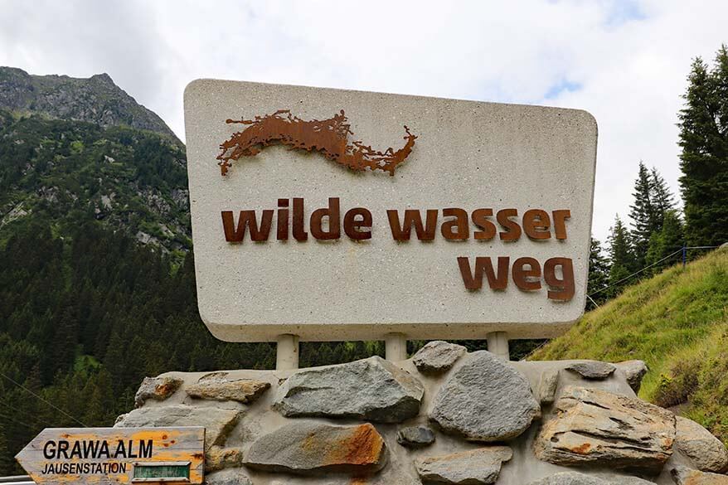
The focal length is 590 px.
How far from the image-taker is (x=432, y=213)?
3.79 m

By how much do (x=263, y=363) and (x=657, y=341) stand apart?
27.3 metres

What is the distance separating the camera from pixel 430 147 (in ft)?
12.9

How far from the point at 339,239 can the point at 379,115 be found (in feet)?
2.93

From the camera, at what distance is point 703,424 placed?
17.5 feet

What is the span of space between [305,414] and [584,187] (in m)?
2.33

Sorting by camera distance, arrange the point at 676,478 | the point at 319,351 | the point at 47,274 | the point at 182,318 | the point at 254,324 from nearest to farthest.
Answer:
the point at 676,478 < the point at 254,324 < the point at 319,351 < the point at 182,318 < the point at 47,274

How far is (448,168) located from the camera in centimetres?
390

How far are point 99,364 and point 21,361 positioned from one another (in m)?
6.37

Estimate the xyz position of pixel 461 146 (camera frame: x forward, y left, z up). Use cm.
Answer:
(393, -65, 65)

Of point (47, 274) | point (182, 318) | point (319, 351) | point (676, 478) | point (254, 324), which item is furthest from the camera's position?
point (47, 274)

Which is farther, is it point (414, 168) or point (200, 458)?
point (414, 168)

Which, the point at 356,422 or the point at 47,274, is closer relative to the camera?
the point at 356,422

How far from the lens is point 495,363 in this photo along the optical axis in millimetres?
3244

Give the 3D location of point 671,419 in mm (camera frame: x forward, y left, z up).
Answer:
(3109, -1632, -938)

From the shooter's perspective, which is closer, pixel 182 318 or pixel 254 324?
pixel 254 324

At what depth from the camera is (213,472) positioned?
307 cm

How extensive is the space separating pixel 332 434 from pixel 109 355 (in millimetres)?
50076

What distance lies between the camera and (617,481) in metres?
2.94

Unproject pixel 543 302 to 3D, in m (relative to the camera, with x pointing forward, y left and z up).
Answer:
(3.74, -1.15, -0.38)

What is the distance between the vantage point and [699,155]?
922 inches

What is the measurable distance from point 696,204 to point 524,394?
23.6 metres

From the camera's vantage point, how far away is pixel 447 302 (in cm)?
369
